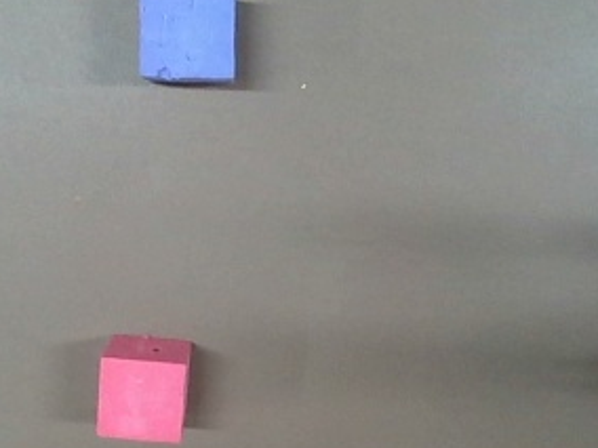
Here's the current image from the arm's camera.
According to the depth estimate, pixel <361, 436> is 63.2 cm from the camera.
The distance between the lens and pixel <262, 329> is 61.6 cm.
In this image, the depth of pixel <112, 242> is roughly 59.8 cm.
